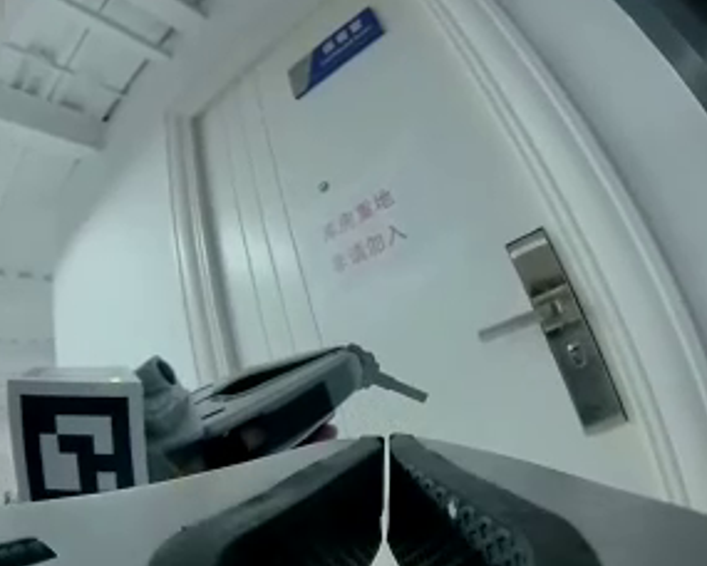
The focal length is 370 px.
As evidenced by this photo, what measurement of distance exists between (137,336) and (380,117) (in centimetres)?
100.9

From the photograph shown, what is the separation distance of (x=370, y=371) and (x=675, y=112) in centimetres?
61.1

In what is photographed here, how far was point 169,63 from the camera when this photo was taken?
1311mm

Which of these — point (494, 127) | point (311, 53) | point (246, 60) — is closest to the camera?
point (494, 127)

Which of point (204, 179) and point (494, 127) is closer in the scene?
point (494, 127)

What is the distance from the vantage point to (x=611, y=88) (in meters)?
0.488

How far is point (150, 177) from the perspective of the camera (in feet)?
4.004

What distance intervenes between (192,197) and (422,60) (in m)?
0.739

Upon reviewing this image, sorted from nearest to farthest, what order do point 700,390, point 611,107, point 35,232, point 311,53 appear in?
point 700,390
point 611,107
point 311,53
point 35,232

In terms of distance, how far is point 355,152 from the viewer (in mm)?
777

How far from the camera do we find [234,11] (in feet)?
3.635

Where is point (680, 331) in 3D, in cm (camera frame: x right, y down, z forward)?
(43.3, 7.2, 39.9)

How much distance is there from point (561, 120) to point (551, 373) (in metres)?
0.400

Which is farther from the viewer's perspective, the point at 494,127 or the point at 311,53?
the point at 311,53

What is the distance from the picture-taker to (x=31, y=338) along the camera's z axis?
2146 mm

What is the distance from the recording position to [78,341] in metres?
1.436

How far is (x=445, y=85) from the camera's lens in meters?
0.678

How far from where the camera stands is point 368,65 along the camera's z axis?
0.784 m

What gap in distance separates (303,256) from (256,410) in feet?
2.088

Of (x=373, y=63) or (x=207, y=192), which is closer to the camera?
(x=373, y=63)

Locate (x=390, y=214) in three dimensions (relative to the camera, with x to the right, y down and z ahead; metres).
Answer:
(0.072, -0.133, 0.718)

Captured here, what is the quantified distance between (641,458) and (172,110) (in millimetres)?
1541

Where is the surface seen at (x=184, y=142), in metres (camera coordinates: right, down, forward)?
(-0.550, -0.446, 1.110)
